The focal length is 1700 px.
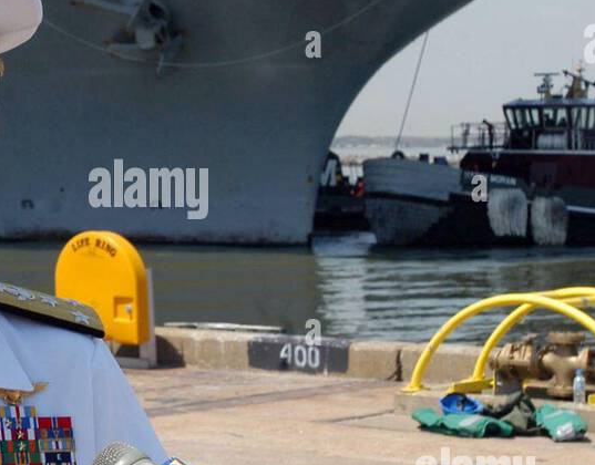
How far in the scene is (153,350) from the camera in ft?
41.2

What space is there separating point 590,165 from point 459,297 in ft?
42.5

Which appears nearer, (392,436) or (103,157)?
(392,436)

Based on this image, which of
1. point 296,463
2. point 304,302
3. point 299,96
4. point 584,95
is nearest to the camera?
point 296,463

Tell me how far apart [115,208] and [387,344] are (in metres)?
20.4

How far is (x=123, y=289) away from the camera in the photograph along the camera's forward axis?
12.4 m

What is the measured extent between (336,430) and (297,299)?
15214 mm

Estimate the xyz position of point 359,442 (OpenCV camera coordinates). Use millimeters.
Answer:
(334, 1136, 9239)

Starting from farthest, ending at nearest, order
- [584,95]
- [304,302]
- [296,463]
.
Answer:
[584,95], [304,302], [296,463]

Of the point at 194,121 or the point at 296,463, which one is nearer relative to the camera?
the point at 296,463

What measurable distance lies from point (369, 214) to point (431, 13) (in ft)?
18.9

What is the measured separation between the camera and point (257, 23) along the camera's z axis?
95.8 feet

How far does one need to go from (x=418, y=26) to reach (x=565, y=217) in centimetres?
673

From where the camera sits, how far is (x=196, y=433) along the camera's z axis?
9.52 meters

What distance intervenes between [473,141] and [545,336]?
28559 mm

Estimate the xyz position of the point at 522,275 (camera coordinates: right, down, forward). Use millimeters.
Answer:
(3767, 719, 28985)

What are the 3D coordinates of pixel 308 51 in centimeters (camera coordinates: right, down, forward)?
(19, -313, 2943)

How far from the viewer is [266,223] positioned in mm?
30554

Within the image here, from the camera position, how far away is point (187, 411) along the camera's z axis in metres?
10.4

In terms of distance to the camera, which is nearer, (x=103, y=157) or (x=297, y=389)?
(x=297, y=389)

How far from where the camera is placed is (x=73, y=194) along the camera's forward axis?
31215 mm

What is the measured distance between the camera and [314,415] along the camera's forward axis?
10.2 m

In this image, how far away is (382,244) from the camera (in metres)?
34.7
